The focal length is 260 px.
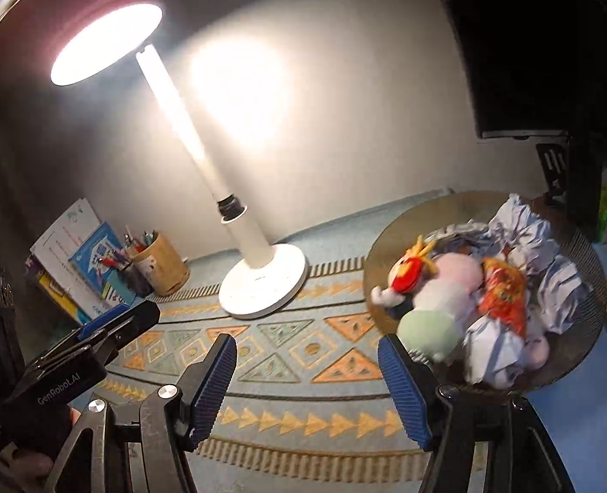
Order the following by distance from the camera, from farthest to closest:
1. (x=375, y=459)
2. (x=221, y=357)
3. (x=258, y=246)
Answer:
1. (x=258, y=246)
2. (x=375, y=459)
3. (x=221, y=357)

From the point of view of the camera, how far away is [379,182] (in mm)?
400

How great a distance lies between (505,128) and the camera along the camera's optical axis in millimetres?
210

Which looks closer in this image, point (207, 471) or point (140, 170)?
point (207, 471)

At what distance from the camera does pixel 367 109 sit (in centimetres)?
33.3

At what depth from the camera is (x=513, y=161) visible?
0.314m

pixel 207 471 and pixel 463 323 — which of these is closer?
pixel 463 323

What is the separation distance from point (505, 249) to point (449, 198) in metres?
0.112

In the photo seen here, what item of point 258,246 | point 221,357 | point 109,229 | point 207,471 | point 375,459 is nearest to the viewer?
point 221,357

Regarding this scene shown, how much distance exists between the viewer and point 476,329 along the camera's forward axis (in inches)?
6.05

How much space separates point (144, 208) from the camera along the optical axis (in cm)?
50.6

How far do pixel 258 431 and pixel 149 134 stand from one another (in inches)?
19.84

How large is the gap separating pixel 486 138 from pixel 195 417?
0.341 metres

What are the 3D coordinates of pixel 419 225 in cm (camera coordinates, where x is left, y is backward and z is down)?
(-14.9, -31.8, -2.9)

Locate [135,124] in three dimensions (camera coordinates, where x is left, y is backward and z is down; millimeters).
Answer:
(315, -387, -239)

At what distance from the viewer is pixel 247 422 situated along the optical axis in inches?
9.49

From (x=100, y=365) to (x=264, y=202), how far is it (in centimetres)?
38.4

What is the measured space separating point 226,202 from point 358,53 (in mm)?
293

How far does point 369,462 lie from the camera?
16.8cm

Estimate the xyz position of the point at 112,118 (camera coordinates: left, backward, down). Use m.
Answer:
(0.378, -0.378, -0.268)

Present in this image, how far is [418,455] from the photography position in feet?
0.515

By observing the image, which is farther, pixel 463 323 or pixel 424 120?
pixel 424 120

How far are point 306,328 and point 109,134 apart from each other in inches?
21.23
